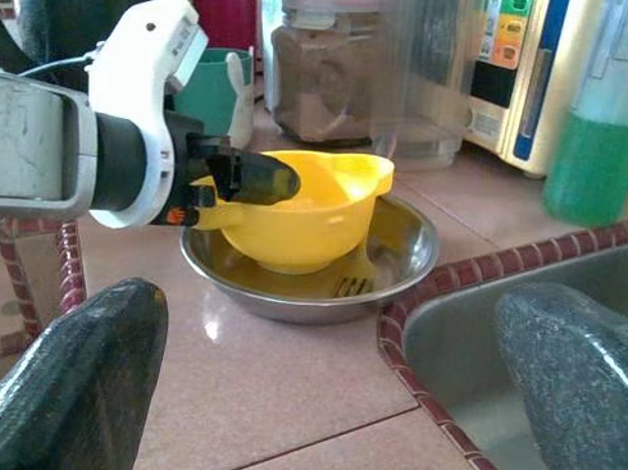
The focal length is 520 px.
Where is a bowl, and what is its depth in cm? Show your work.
Pixel: (294, 237)
Opposite edges: (210, 208), (370, 216)
Span in pixels = √((370 - 210)² + (216 - 208)²) = 160 px
Physical span ≈ 9.7 cm
Distance = focal length · physical span / span in pixels = 520 · 9.7 / 160 = 31.5 cm
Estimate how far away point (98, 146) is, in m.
0.229
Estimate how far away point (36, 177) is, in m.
0.207
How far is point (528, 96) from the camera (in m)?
0.423
